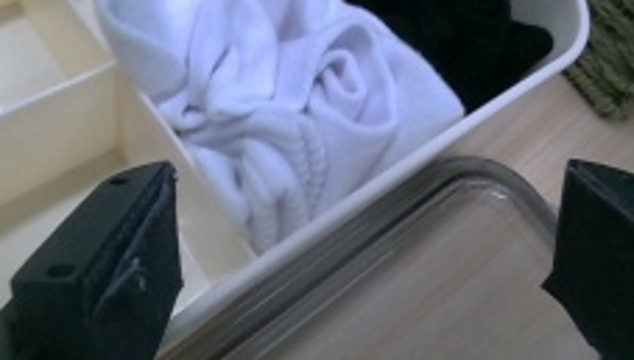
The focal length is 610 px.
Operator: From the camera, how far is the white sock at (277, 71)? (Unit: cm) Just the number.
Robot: 15.7
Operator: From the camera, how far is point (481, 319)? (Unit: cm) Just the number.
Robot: 20.6
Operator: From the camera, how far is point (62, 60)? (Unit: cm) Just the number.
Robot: 19.1
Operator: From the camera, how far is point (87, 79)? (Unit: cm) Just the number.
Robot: 14.6
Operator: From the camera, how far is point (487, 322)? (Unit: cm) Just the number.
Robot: 20.7
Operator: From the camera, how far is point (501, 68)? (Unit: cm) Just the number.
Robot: 16.9
